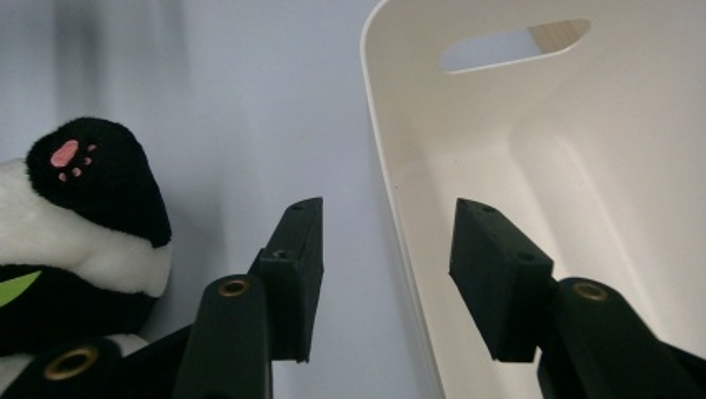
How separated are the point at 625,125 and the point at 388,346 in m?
0.212

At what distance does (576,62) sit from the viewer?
0.223m

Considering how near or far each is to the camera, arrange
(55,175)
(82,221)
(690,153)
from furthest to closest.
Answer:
(690,153), (82,221), (55,175)

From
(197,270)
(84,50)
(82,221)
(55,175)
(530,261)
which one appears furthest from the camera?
(84,50)

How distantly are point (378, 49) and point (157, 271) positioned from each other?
171 millimetres

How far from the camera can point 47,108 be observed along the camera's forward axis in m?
0.315

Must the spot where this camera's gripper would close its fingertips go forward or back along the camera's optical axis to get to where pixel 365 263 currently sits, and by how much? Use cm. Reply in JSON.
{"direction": "forward", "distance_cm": 14.5}

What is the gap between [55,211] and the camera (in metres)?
0.176

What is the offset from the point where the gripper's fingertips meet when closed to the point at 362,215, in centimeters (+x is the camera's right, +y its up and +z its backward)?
(-0.2, -0.5, -15.7)

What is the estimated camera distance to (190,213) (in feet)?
0.905

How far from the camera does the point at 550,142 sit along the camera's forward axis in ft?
0.903

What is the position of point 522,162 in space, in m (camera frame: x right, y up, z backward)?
(0.129, 0.028, -0.275)

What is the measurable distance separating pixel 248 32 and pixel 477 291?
33.2 cm

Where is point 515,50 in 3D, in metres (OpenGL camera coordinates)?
(0.143, 0.131, -0.317)

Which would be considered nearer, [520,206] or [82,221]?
[82,221]

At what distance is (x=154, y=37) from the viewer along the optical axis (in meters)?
0.339

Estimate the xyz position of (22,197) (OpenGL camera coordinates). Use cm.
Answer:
(-15.9, 0.1, -17.3)

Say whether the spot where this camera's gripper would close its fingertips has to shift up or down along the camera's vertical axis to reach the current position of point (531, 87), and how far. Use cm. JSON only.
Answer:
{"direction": "up", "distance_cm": 8.0}

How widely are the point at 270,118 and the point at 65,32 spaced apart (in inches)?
9.07

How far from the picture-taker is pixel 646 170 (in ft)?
0.758

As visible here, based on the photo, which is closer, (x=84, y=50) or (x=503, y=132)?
(x=503, y=132)

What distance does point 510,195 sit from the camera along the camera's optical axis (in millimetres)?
268

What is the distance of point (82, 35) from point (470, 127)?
36.7cm

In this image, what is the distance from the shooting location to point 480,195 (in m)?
0.269

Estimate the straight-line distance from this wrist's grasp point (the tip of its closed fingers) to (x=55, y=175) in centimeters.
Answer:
14.9

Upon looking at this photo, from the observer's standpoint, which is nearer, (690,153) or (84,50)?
(690,153)

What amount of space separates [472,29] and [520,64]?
0.056 metres
